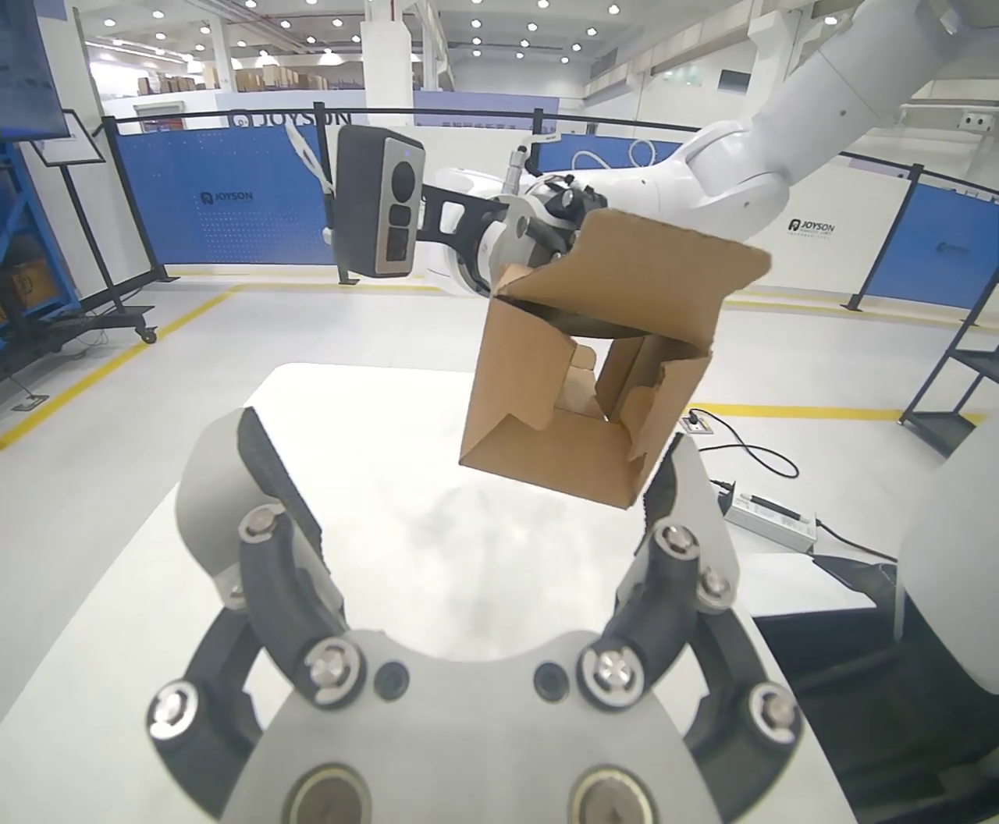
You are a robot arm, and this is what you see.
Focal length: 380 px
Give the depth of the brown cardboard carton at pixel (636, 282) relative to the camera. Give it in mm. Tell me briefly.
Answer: The brown cardboard carton at pixel (636, 282) sits 97 mm from the camera.
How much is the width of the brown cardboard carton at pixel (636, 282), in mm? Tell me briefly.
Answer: Measured across, the brown cardboard carton at pixel (636, 282) comes to 78 mm.
